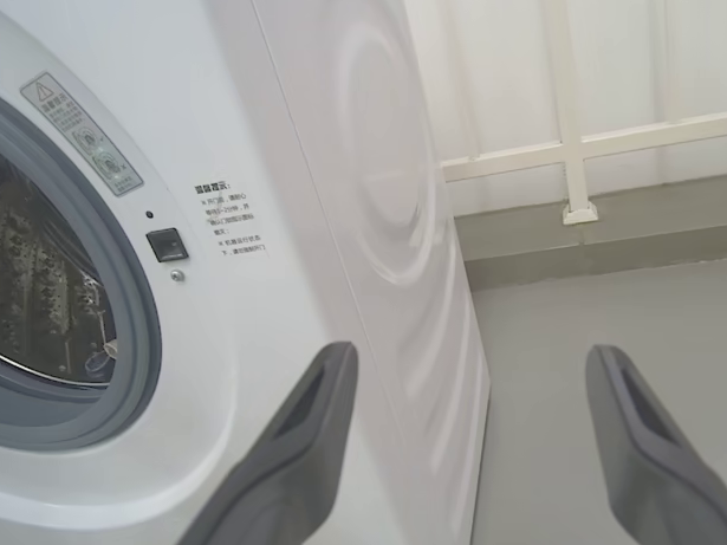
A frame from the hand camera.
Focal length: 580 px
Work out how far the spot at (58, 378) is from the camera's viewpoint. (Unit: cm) I'd estimate 62.3 cm.
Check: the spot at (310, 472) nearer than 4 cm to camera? nope
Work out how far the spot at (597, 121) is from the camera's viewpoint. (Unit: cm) The spot at (597, 121) sits about 116.4 cm away.
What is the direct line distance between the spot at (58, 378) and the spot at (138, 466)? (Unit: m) Just about 0.159 m.
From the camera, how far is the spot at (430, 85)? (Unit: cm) Somewhere near 120.6 cm.
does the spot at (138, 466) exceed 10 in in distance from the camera yep
